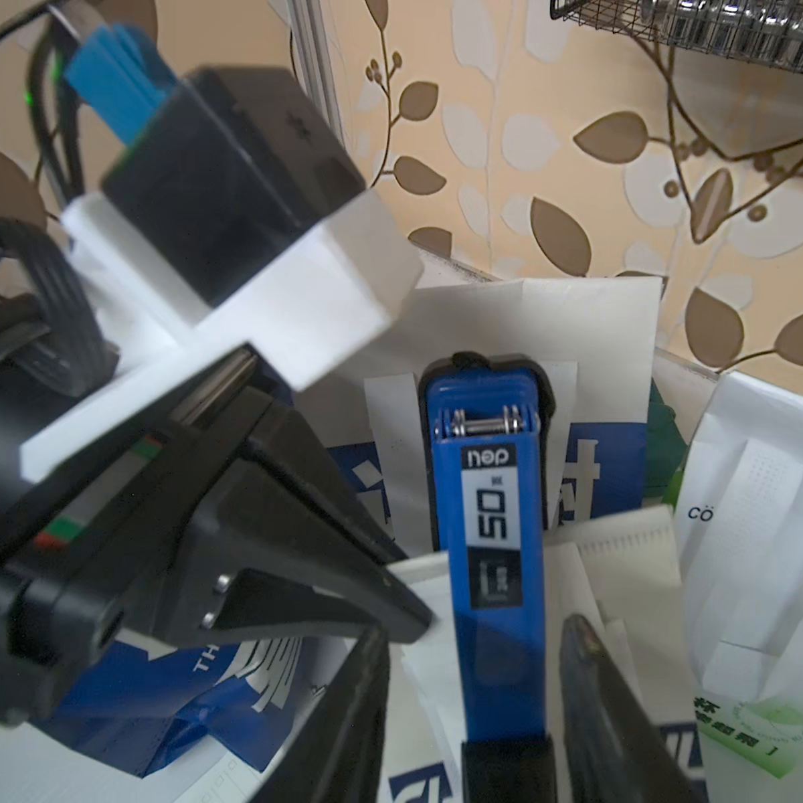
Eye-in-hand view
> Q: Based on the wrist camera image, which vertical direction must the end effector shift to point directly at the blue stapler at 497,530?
Up.
